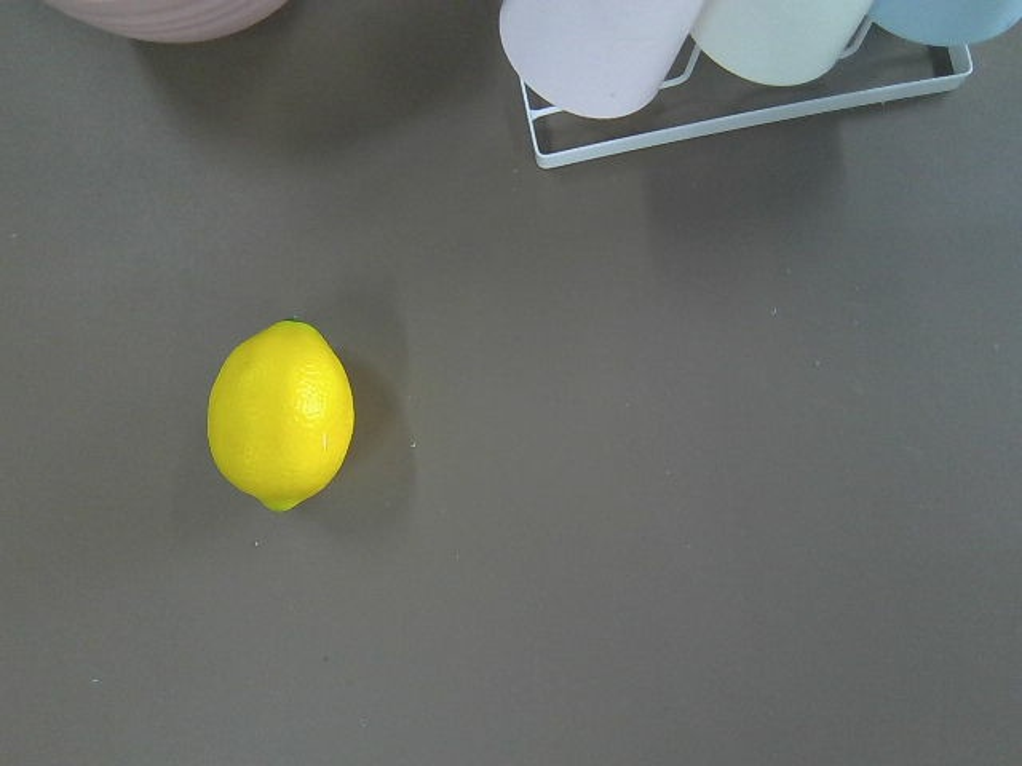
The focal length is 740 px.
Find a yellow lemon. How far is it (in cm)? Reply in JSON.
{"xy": [281, 407], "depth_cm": 33.5}
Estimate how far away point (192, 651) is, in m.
0.38
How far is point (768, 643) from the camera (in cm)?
36.4
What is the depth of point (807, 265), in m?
0.39
